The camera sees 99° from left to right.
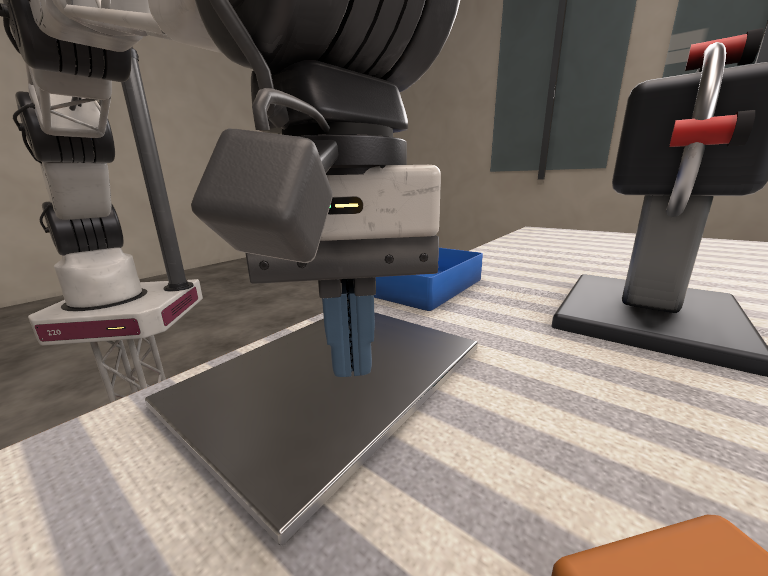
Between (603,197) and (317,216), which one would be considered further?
(603,197)

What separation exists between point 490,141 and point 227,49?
4372mm

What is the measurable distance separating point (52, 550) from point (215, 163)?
0.914ft

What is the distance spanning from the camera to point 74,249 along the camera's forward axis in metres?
0.93

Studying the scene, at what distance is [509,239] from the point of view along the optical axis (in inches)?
45.35

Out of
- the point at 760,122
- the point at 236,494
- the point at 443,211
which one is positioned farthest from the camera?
the point at 443,211

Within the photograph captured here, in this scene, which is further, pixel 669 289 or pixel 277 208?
pixel 669 289

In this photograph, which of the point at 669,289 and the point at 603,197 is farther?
the point at 603,197

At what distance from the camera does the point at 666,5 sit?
9.182 feet

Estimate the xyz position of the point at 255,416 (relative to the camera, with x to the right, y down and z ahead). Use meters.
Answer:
(-0.114, 0.114, 0.291)

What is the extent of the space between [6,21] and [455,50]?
4468mm

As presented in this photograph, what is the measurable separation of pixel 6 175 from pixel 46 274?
2.979 ft

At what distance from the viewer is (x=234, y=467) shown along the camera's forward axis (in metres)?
0.24

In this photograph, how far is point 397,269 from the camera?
0.548 ft

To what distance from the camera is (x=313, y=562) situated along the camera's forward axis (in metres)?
0.19

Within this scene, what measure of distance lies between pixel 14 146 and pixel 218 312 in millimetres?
2349

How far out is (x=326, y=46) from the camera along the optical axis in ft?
0.43

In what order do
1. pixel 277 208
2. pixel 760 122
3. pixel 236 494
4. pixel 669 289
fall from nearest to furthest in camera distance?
pixel 277 208, pixel 236 494, pixel 760 122, pixel 669 289

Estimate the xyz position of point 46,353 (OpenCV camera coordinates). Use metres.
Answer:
(-2.212, 0.429, 2.145)

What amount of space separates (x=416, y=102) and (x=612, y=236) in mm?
3974

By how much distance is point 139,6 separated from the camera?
1.203ft

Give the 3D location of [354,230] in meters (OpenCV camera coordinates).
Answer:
(-0.014, -0.028, 0.157)

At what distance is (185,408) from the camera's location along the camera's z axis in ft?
1.00
